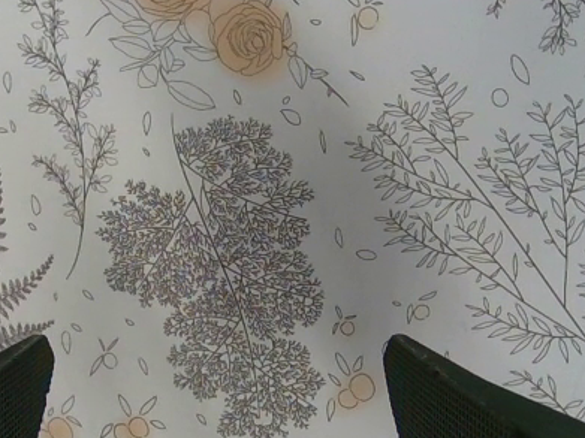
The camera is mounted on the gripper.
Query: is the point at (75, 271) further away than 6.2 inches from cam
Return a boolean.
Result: true
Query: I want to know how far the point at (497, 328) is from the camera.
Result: 0.227 meters
